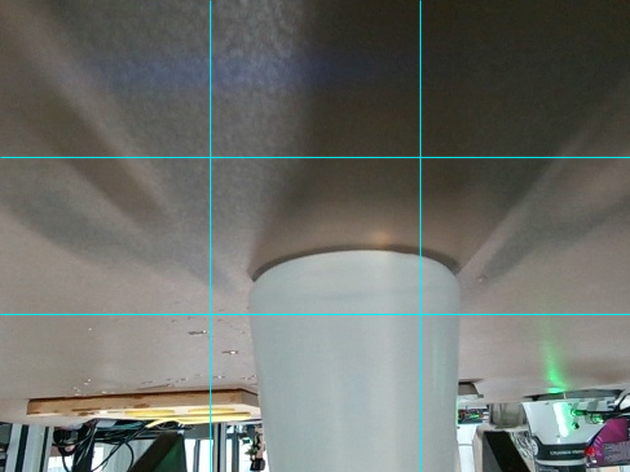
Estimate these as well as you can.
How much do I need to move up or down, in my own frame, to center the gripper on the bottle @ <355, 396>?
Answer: 2.3 cm up
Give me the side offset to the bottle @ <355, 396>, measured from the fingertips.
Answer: 0.7 cm right
